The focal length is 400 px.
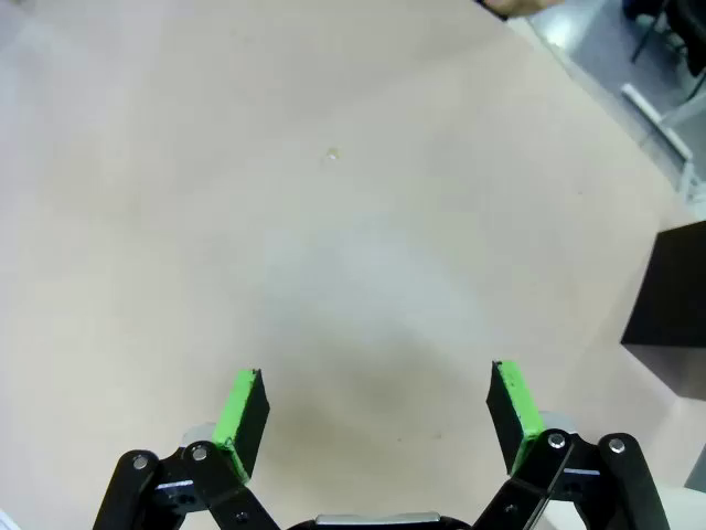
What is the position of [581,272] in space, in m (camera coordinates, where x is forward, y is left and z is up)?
(0.269, -0.172, 0.000)

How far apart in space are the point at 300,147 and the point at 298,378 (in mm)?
148

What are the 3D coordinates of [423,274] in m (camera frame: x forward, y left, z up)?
(0.254, -0.044, -0.001)

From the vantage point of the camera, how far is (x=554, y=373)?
259mm

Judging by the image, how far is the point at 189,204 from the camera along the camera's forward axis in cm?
24.2

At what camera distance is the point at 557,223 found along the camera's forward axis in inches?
10.63

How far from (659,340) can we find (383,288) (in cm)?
20.6

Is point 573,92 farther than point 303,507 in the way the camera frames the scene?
Yes

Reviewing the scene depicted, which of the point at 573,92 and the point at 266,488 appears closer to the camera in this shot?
the point at 266,488

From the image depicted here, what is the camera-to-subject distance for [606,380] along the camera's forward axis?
26.4 centimetres

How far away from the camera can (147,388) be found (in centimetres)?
22.8

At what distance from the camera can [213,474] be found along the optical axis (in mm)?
87

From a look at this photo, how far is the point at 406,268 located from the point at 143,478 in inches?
7.86

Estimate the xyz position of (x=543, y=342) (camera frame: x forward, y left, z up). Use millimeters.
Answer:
(260, -134, -50)

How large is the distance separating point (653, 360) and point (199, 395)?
1.100ft

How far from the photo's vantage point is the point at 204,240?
24.1 cm

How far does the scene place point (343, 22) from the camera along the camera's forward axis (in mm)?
267

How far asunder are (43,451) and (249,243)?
0.747 ft

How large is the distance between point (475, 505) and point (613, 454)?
20.5cm

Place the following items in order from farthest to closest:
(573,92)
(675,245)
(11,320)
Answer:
(573,92) > (675,245) > (11,320)

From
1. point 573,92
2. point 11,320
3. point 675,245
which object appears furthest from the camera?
point 573,92

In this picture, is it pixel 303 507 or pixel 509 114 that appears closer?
pixel 303 507

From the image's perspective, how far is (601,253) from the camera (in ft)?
0.90
